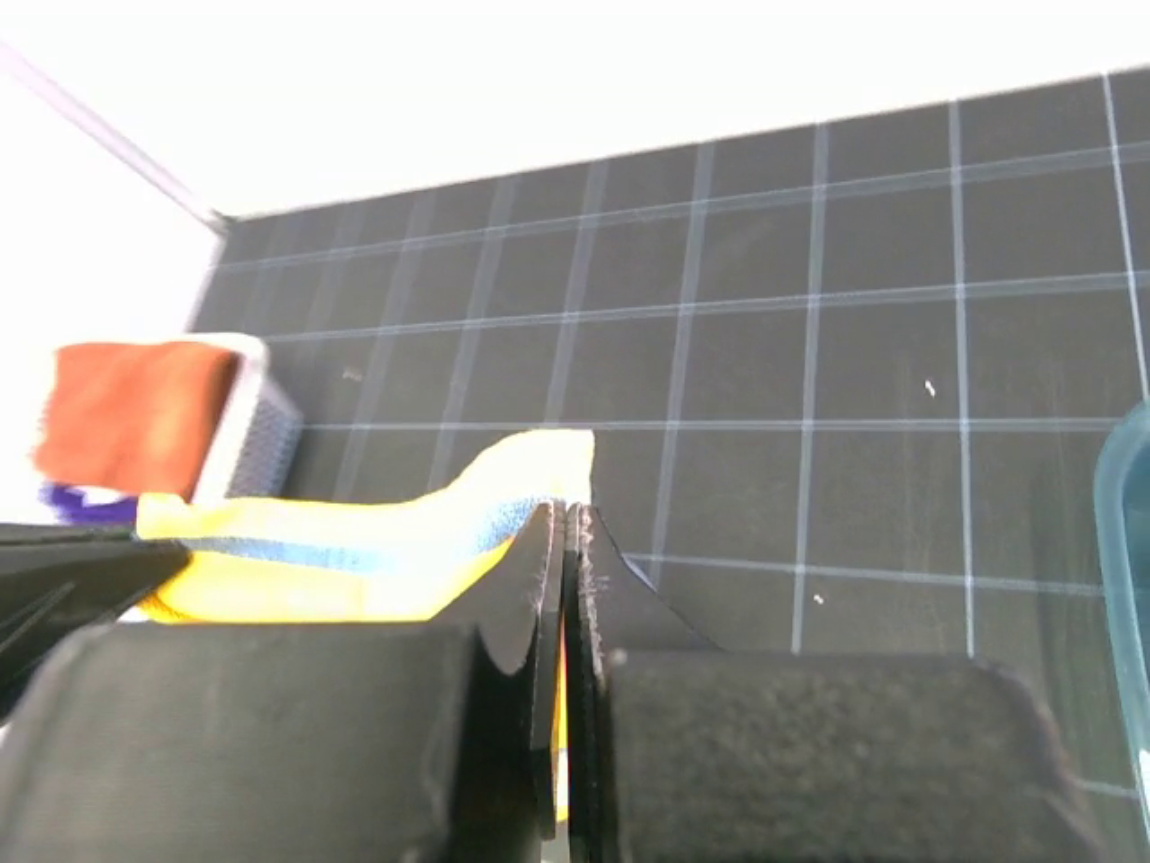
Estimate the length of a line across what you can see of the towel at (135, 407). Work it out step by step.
Actual size ≈ 14.3 cm
Opposite edges: (121, 492), (147, 345)
Size in the image = √((147 - 121)² + (492 - 345)²) = 149 px
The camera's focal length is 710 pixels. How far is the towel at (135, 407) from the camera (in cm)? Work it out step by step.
Distance = focal length · actual size / size in the image = 710 · 14.3 / 149 = 68.1 cm
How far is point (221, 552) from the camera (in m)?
0.263
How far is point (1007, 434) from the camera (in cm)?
46.9
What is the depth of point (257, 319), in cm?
82.0
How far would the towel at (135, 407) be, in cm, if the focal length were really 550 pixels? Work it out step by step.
Distance = focal length · actual size / size in the image = 550 · 14.3 / 149 = 52.8 cm
